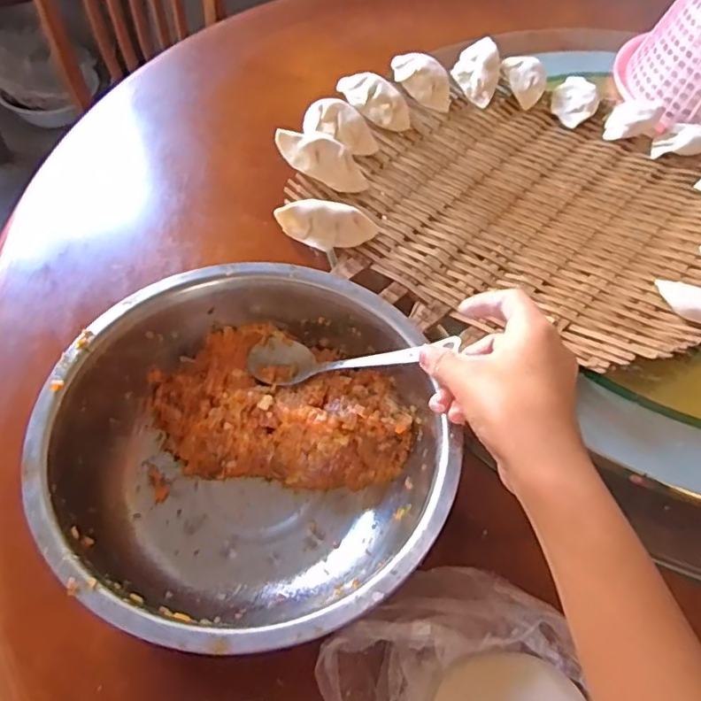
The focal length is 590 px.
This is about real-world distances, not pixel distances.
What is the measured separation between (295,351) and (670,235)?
0.324m

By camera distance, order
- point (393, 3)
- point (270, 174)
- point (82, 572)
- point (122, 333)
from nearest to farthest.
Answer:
point (82, 572) → point (122, 333) → point (270, 174) → point (393, 3)

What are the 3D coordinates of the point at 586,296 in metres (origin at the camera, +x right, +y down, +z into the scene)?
(0.176, -0.040, 0.438)

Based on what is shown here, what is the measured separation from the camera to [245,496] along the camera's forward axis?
0.391m

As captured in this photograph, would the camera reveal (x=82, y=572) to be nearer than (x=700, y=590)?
Yes

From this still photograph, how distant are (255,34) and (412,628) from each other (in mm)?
730

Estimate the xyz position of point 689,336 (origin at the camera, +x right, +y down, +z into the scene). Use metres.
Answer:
(0.230, -0.009, 0.400)

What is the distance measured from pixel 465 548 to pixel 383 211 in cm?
26.9

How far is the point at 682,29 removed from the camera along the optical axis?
589 mm

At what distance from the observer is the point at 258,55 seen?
0.734 m

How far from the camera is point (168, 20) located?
1294mm

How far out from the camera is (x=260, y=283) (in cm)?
39.7

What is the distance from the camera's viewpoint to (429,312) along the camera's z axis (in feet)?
1.364

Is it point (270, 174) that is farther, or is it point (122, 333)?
point (270, 174)

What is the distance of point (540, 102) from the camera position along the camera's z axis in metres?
0.597

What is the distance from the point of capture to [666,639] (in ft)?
0.727

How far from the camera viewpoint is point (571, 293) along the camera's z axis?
44.0cm

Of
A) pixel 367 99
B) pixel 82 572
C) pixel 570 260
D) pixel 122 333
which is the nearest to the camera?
pixel 82 572

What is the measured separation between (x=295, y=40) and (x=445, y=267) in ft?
1.572

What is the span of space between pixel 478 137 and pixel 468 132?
1.1 cm

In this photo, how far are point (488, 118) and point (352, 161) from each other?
0.573ft

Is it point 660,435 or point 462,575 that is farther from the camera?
point 660,435

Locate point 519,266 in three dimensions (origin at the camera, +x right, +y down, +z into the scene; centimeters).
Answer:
(13.2, -6.5, 45.9)
